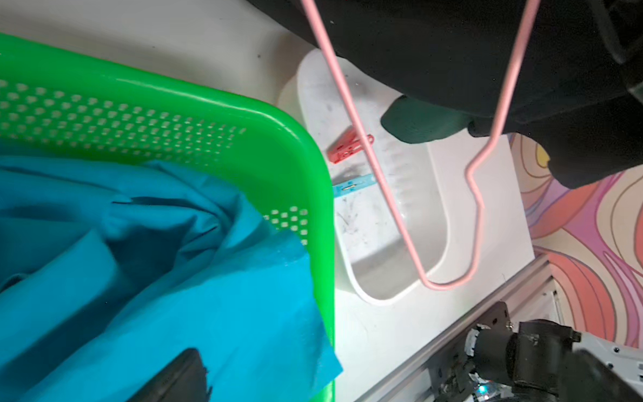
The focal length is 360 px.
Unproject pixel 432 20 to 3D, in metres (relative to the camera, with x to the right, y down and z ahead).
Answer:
(0.079, -0.120, 0.238)

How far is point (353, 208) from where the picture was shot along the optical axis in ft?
1.373

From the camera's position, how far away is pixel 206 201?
26.0cm

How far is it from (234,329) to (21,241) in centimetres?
11.4

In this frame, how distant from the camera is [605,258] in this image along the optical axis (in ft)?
1.969

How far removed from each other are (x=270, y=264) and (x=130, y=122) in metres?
0.123

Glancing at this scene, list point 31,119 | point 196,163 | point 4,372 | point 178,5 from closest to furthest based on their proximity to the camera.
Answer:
point 4,372 < point 31,119 < point 196,163 < point 178,5

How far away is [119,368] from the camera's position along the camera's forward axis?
0.648 ft

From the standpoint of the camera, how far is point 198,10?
0.349 m

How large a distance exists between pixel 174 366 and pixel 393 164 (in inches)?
15.11

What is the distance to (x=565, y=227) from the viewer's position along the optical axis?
0.646 m

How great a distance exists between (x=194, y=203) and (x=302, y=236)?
0.080 m

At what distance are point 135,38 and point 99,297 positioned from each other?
0.205 metres

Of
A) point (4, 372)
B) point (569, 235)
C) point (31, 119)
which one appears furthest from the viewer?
point (569, 235)

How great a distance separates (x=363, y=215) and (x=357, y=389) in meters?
0.173

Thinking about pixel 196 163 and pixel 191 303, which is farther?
pixel 196 163

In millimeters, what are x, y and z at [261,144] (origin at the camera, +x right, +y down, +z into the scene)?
(-44, -42, 286)

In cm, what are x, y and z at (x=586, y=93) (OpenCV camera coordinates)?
(15.9, -6.0, 19.2)

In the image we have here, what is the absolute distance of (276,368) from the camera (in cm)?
25.0

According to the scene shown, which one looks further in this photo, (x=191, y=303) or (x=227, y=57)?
(x=227, y=57)

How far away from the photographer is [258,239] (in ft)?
0.831

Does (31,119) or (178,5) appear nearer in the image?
(31,119)

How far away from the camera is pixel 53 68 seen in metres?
0.202
